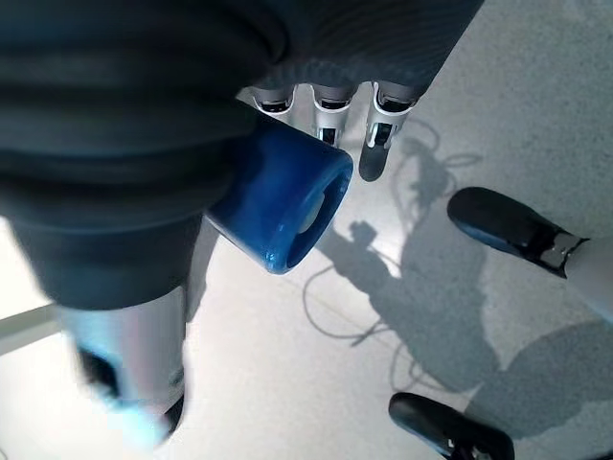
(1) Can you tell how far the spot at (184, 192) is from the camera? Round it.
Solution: approximately 6 centimeters
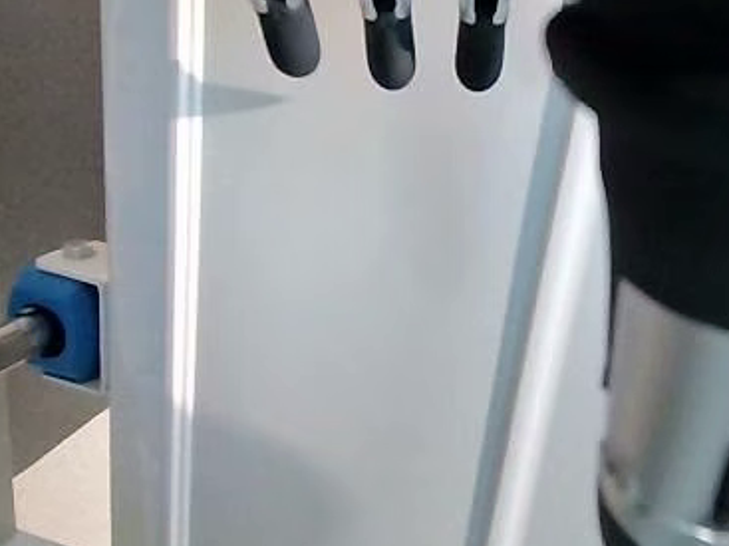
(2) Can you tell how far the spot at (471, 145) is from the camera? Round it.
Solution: approximately 20 centimeters
